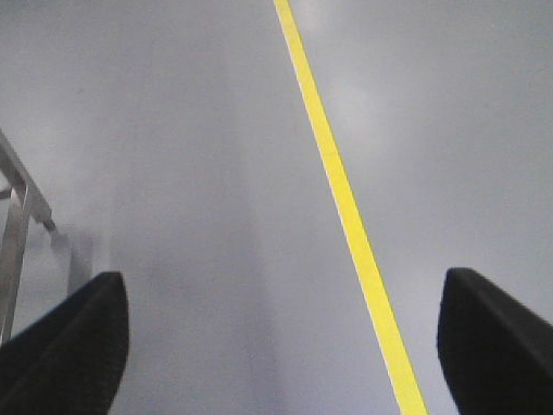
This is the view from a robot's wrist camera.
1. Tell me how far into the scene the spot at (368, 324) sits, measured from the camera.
about 1.22 metres
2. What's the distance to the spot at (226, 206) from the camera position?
about 1.44 metres
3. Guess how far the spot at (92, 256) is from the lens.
about 1.37 metres
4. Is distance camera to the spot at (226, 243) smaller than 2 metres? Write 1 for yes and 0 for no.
1
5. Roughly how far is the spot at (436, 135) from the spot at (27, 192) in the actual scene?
about 1.10 metres
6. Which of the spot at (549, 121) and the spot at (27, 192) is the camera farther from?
the spot at (549, 121)
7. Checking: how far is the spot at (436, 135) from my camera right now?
about 1.55 metres
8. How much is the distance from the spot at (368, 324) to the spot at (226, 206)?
about 0.48 metres
